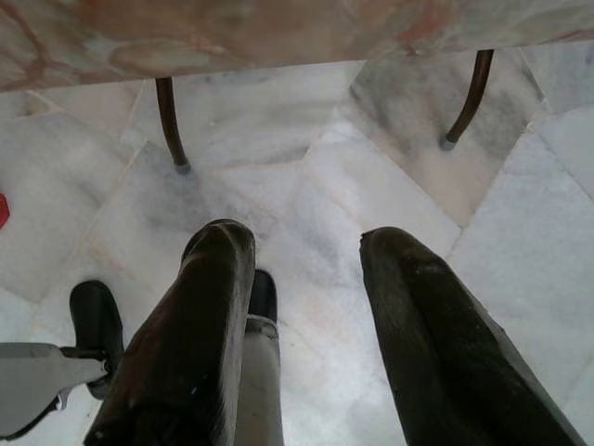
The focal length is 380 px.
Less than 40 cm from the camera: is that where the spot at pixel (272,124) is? No
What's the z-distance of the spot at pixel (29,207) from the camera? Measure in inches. Roughly 25.2 in
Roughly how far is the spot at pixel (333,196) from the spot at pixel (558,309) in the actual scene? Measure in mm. Roughly 467 mm
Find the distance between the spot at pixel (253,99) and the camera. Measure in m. Roughly 0.650 m
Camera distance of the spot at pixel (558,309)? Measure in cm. Roughly 66.9 cm
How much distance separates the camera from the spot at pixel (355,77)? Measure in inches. Roughly 25.8 in
